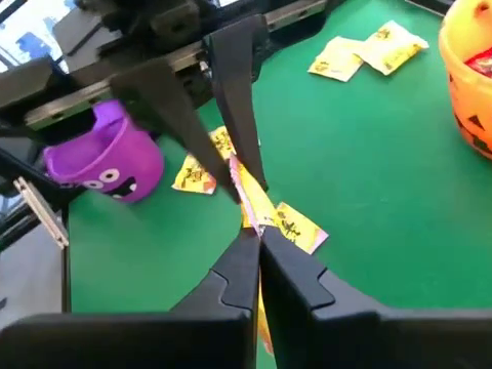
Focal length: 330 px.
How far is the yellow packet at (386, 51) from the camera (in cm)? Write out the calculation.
Physical span: about 7.0 cm
Opposite edges: (371, 65), (409, 33)
Span in pixels = sqrt((409 - 371)^2 + (65 - 33)^2) = 50 px
Distance from the camera = focal length * physical span / span in pixels = 330 * 7.0 / 50 = 46.2 cm
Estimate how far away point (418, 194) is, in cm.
36.7
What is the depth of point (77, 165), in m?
0.558
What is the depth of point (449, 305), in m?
0.302
